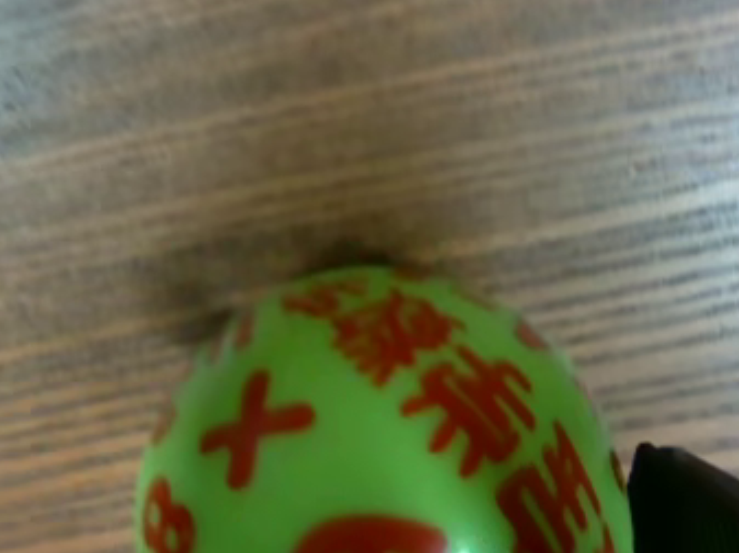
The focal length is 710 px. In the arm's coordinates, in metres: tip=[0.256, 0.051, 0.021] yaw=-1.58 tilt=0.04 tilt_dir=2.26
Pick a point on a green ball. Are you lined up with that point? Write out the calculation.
Green ball: pixel (382, 475)
Spot straight below the gripper: (310, 324)
Error right in the image ≈ 0.009 m
Error up in the image ≈ 0.019 m, ignoring height (the point only appears below the landing spot because of the viewpoint)
Image right, in the arm's axes = (cos(yaw), sin(yaw)) = (cos(-1.58), sin(-1.58)) = (-0.009, -1.000)
Image up, in the arm's axes = (-sin(yaw), cos(yaw)) = (1.000, -0.009)
Move = error right × image right + error up × image up = 0.009 × (-0.009, -1.000) + 0.019 × (1.000, -0.009) = (0.019, -0.009) m
Target = tip + move = (0.256, 0.051) + (0.019, -0.009) = (0.275, 0.042) m
Length of the move = √(0.019² + (-0.009)²) = 0.021 m
Lined up (within 0.02 m)? 0.021 ≥ 0.02, so no
